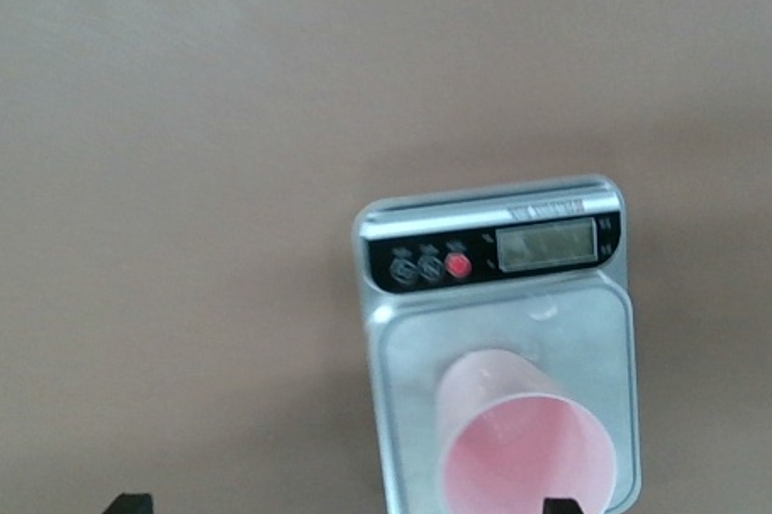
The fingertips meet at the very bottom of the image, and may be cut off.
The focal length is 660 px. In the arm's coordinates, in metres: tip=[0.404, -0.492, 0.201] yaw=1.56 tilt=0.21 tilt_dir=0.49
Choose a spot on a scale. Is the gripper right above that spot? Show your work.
Scale: at (516, 268)
Where the gripper would land: (335, 278)
Gap right in the image ~ 0.088 m
Gap up in the image ~ 0.015 m
Image right, in the arm's axes = (cos(yaw), sin(yaw)) = (cos(1.56), sin(1.56)) = (0.011, 1.000)
Image up, in the arm's axes = (-sin(yaw), cos(yaw)) = (-1.000, 0.011)
Move = gap right * image right + gap up * image up = 0.088 * (0.011, 1.000) + 0.015 * (-1.000, 0.011) = (-0.014, 0.088) m
Goal = tip + move = (0.404, -0.492) + (-0.014, 0.088) = (0.390, -0.404) m
Length of the move = sqrt((-0.014)**2 + 0.088**2) = 0.089 m
Lined up (within 0.02 m)? 0.089 >= 0.02, so no
